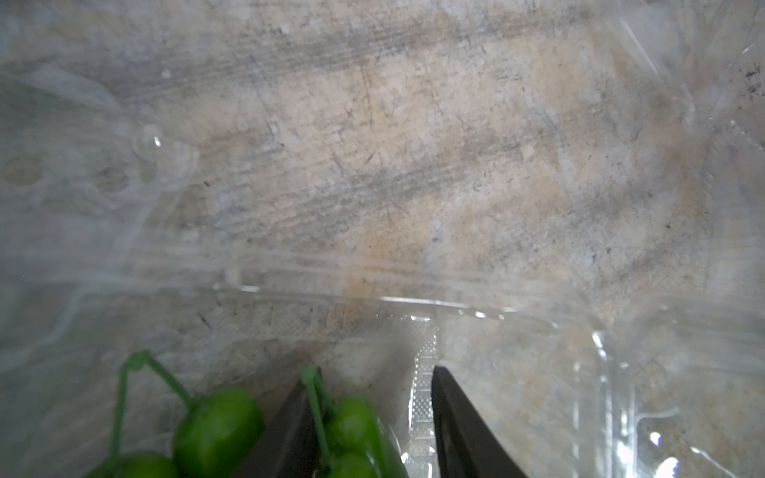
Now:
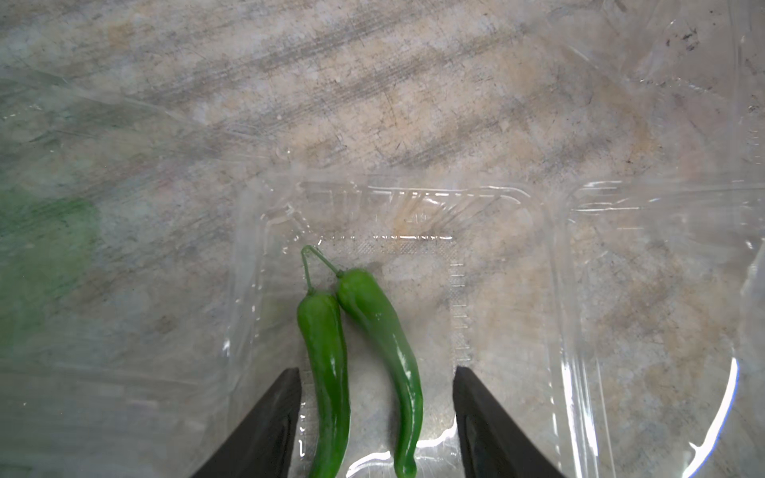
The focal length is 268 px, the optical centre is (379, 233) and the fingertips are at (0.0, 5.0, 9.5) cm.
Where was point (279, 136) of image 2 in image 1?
[161, 107]
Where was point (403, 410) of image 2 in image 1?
out of view
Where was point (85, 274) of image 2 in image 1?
out of view
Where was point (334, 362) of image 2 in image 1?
out of view
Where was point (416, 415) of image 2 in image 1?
out of view
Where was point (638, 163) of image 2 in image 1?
[677, 229]
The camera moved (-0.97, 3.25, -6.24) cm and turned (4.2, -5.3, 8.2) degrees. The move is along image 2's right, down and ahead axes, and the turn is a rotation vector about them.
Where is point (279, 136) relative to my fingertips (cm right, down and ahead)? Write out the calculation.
Match in image 1: (161, 107)
Lens distortion: small
With the camera's turn undone = (161, 107) rotated by (-4.2, 5.3, -8.2) degrees = (192, 165)
Disparity in x = 192 - 279 = -87 px
Pixels from centre = 192 - 379 = -187 px
Depth = (focal length × move right - pixels from centre × move ahead) / disparity = (268 × (-0.97) - (-187) × (-6.24)) / (-87) = (-259.96 - 1166.88) / (-87) = -1426.84 / (-87) = 16.4 cm
Right of the camera ≈ -6.1 cm
Down from the camera ≈ -5.6 cm
Offset = (right, down, depth) - fingertips = (-6.1, -5.6, 16.4) - (0.0, 5.0, 9.5) = (-6.1, -10.6, 6.9) cm
Is that point where the fingertips would close? no
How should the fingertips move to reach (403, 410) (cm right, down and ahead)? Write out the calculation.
Match in image 1: out of view, so can't triangulate
Estimated depth ≈ 13.0 cm
Right of the camera ≈ 1.2 cm
Down from the camera ≈ 8.0 cm
Offset = (right, down, depth) - fingertips = (1.2, 8.0, 13.0) - (0.0, 5.0, 9.5) = (1.2, 3.0, 3.5) cm
Is that point where the fingertips would close? no
